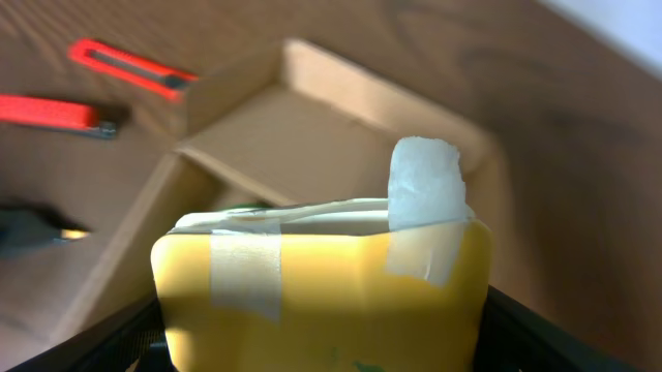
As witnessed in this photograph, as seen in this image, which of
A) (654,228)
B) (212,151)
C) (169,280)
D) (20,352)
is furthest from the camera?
(654,228)

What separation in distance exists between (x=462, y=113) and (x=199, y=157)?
0.240 meters

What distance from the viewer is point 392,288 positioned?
0.232 ft

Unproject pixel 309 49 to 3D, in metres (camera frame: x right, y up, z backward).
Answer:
(-0.015, 0.115, -0.283)

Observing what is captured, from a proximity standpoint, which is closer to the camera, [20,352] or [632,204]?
[20,352]

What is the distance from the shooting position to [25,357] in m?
0.277

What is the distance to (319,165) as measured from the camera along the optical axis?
0.234 m

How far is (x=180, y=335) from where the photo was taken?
3.04 inches

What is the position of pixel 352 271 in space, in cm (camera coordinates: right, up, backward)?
(0.5, -1.8, -7.0)

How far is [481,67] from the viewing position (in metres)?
0.325

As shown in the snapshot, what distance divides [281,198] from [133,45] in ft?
0.806

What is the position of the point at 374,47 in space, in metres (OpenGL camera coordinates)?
(0.046, 0.134, -0.326)

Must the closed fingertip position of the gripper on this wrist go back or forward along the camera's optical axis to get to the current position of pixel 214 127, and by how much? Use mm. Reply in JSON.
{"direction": "forward", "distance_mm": 131}

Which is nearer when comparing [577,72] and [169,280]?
[169,280]

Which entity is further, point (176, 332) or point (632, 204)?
point (632, 204)

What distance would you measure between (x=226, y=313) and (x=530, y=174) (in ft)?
1.043

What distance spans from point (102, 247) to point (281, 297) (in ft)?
0.951

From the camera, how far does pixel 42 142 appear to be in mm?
305

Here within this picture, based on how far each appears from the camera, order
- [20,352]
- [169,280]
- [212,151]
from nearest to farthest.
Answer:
[169,280] → [212,151] → [20,352]

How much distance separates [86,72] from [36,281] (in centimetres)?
19.3

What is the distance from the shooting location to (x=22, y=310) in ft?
0.926

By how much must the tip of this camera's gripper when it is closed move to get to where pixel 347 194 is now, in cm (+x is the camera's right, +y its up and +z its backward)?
(1.3, 2.8, -12.6)

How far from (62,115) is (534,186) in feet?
1.350

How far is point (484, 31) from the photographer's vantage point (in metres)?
0.331

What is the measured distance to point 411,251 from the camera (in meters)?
0.069

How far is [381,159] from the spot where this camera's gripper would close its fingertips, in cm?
18.4

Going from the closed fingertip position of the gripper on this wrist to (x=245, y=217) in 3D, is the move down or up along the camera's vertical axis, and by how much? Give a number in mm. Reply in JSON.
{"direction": "up", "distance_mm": 27}
